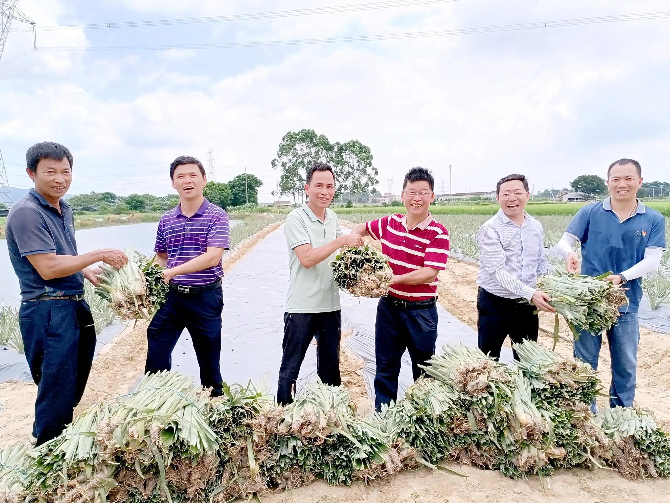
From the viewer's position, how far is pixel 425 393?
2.26m

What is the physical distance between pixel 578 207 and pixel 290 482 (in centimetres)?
3393

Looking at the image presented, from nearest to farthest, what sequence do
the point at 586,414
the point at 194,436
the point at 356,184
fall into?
the point at 194,436 < the point at 586,414 < the point at 356,184

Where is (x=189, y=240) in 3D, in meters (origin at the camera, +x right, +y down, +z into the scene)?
(-1.05, -0.08, 2.79)

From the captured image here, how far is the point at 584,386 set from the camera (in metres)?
2.16

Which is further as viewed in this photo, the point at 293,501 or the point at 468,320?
the point at 468,320

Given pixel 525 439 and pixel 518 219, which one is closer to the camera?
pixel 525 439

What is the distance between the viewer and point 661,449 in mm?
2182

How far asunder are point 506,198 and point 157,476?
2.67m

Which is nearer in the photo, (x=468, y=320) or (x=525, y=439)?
(x=525, y=439)

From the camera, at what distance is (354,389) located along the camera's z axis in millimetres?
3629

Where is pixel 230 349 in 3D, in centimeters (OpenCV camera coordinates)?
(-120, 111, 442)

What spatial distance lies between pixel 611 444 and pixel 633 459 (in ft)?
0.48

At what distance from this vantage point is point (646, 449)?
2.17m

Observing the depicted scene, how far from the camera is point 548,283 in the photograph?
2.58 meters

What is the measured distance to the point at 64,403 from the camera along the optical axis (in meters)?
2.34

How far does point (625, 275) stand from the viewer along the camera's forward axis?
104 inches

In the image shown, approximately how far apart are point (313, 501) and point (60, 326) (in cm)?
178

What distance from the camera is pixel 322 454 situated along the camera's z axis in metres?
2.12

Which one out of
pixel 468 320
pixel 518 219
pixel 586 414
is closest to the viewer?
pixel 586 414

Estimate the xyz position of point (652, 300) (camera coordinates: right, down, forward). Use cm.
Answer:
(434, 67, 529)

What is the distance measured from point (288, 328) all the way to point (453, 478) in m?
1.36

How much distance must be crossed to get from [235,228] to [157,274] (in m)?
17.1
